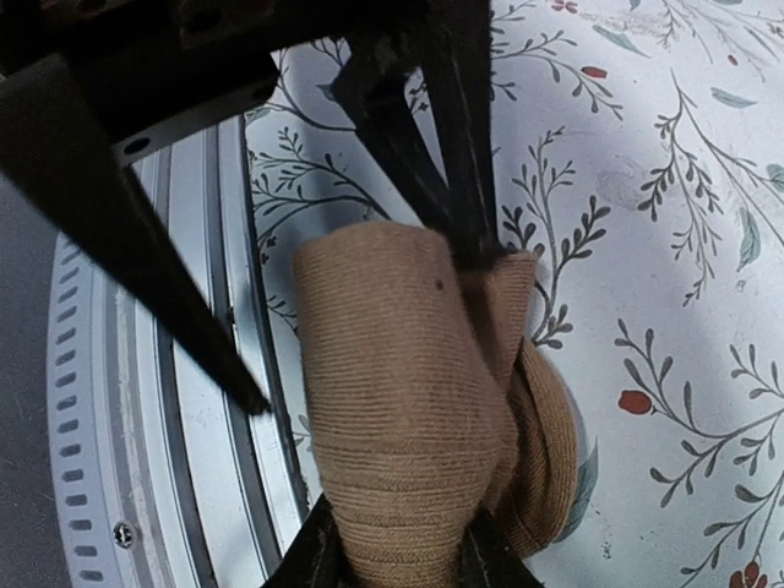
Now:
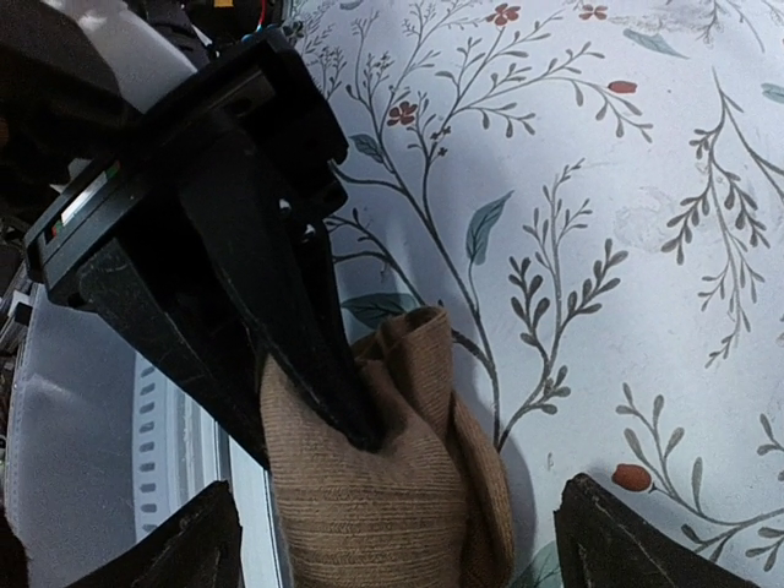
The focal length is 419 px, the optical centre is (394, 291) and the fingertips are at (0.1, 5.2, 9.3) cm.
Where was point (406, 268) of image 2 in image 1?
[392, 213]
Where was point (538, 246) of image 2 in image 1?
[529, 198]
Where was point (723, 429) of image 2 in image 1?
[703, 357]
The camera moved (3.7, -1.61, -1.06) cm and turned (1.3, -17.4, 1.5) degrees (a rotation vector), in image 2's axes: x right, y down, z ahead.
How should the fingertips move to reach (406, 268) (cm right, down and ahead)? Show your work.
Match in image 1: (392, 213)
Lens distortion: small
Corrected for the turn = (392, 213) rotated by (-1.3, 17.4, -1.5) degrees = (521, 218)
Disparity in x = 521 - 406 = 115 px
Pixels from centre = 521 - 394 = 127 px
Depth = (focal length * move right - pixels from centre * move ahead) / disparity = (419 * 3.7 - 127 * (-1.06)) / 115 = (1550.3 - (-134.62)) / 115 = 1684.92 / 115 = 14.7 cm
Right of the camera = (x - centre x) * depth / focal length = (406 - 394) * 14.7 / 419 = 0.4 cm
Down from the camera = (y - centre y) * depth / focal length = (268 - 291) * 14.7 / 419 = -0.8 cm
From the fingertips = (right, down, depth) - fingertips = (0.4, -0.8, 14.7) - (0.1, 5.2, 9.3) = (0.3, -6.0, 5.4) cm
Between the fingers? no
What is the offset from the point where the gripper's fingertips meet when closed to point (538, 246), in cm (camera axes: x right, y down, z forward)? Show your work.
Match in image 1: (529, 198)
Lens distortion: small
Corrected for the turn = (529, 198) rotated by (-1.3, 17.4, -1.5) degrees = (686, 188)
Disparity in x = 686 - 538 = 148 px
Pixels from centre = 686 - 394 = 292 px
Depth = (focal length * move right - pixels from centre * move ahead) / disparity = (419 * 3.7 - 292 * (-1.06)) / 148 = (1550.3 - (-309.52)) / 148 = 1859.82 / 148 = 12.6 cm
Right of the camera ≈ 4.5 cm
Down from the camera ≈ -1.4 cm
From the fingertips = (right, down, depth) - fingertips = (4.5, -1.4, 12.6) - (0.1, 5.2, 9.3) = (4.4, -6.6, 3.3) cm
Between the fingers? no
